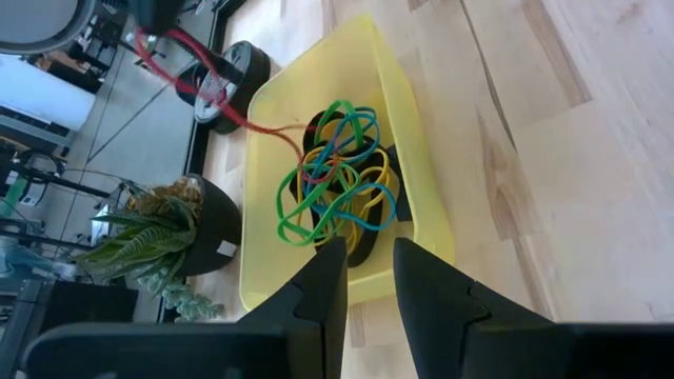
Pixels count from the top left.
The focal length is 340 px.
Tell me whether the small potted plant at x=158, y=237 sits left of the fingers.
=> Yes.
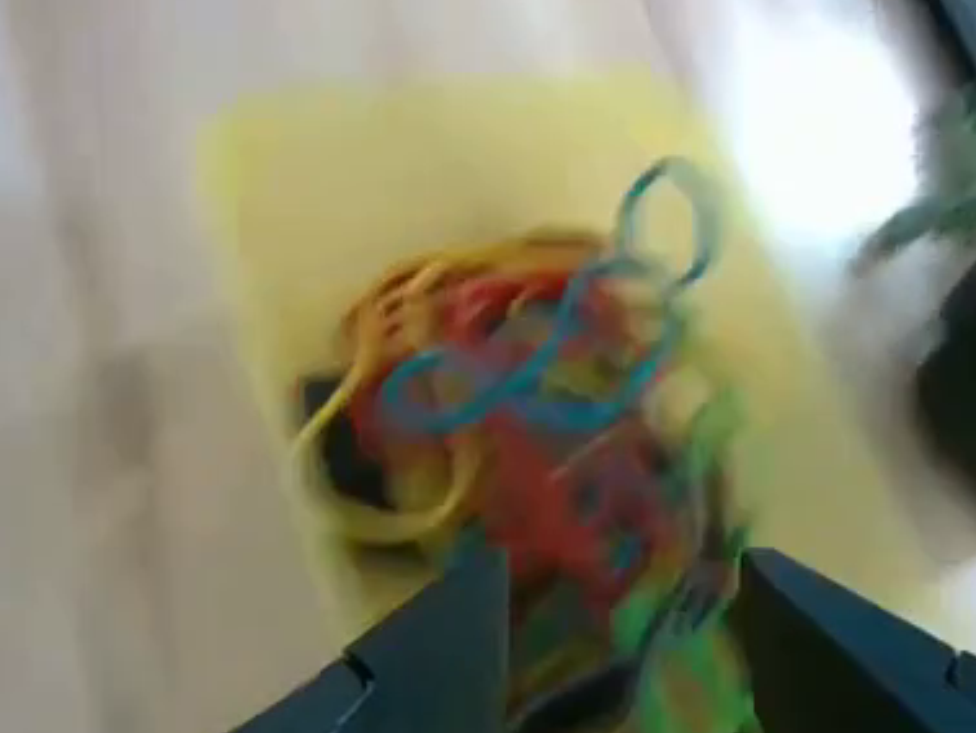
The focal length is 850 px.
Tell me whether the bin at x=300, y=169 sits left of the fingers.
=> Yes.
